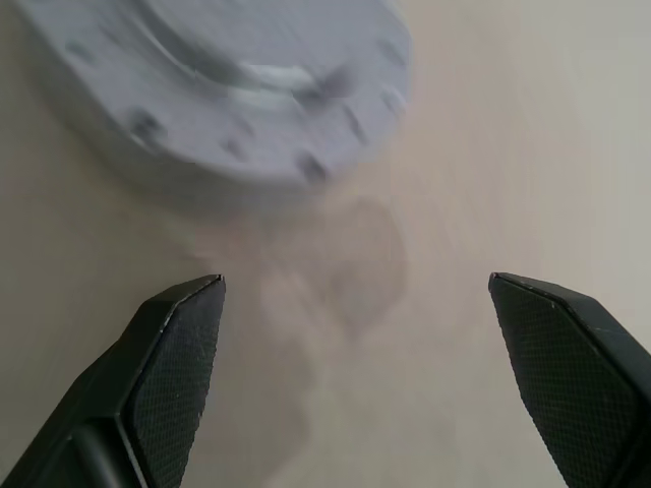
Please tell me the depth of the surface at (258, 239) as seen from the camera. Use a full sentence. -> From the viewpoint of this photo, the surface at (258, 239) is 11.4 centimetres away.
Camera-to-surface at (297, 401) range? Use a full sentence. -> The distance from the camera to the surface at (297, 401) is 11.0 centimetres.
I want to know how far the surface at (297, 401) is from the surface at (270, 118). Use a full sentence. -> Measured in 3D, the distance from the surface at (297, 401) to the surface at (270, 118) is 7.8 centimetres.
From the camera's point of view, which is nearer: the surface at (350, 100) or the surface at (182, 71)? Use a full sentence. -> Comparing the surface at (350, 100) with the surface at (182, 71), the nearer to the camera is the surface at (182, 71).
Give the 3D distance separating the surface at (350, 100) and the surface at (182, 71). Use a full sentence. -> The vector from the surface at (350, 100) to the surface at (182, 71) has a length of 5.0 centimetres.
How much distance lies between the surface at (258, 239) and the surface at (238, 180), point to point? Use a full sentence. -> The straight-line distance between the surface at (258, 239) and the surface at (238, 180) is 1.9 centimetres.
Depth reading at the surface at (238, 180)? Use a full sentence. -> From the look of it, the surface at (238, 180) is 10.4 centimetres from the camera.
